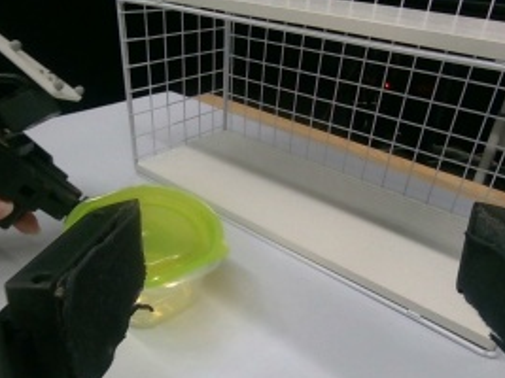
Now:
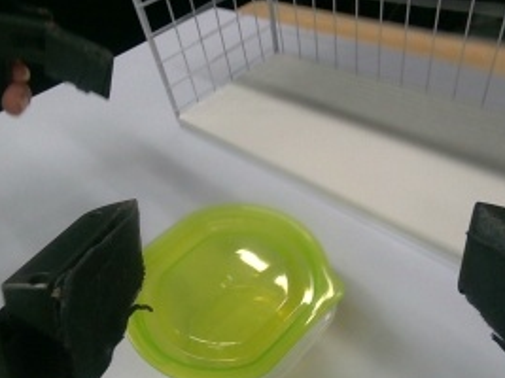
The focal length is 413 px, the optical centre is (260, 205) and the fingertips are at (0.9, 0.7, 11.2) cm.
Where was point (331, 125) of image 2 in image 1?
[269, 185]
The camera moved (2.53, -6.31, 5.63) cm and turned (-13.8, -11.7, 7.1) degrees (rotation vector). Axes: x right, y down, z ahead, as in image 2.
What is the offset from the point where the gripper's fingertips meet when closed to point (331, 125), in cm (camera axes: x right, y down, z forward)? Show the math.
Same point in image 1: (269, 185)
Lens distortion: small
With the camera's turn undone = (269, 185) rotated by (13.8, 11.7, -7.1) degrees = (348, 74)
Shift in y = 74 - 125 = -51 px
Pixels from centre = 74 - 205 = -131 px
Depth = (focal length × move down - pixels from centre × move ahead) / shift = (413 × (-6.31) - (-131) × 5.63) / (-51) = (-2606.03 - (-737.53)) / (-51) = -1868.5 / (-51) = 36.6 cm
Right of the camera = (x - centre x) × depth / focal length = (331 - 260) × 36.6 / 413 = 6.3 cm
Down from the camera = (y - centre y) × depth / focal length = (125 - 205) × 36.6 / 413 = -7.1 cm
Offset = (right, down, depth) - fingertips = (6.3, -7.1, 36.6) - (0.9, 0.7, 11.2) = (5.4, -7.8, 25.4) cm
Between the fingers? no
